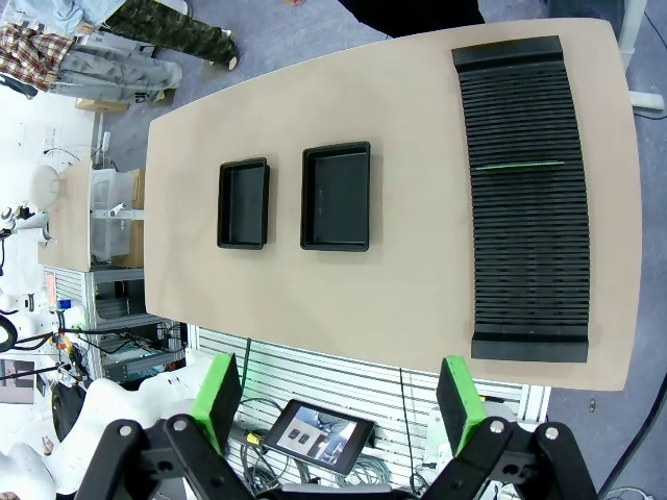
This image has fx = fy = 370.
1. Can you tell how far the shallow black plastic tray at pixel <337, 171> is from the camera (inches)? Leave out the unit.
26.7
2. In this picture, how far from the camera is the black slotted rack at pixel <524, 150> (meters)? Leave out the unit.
0.487
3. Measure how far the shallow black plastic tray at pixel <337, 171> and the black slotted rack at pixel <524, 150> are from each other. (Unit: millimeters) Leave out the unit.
336
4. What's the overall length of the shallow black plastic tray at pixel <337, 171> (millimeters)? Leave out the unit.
190
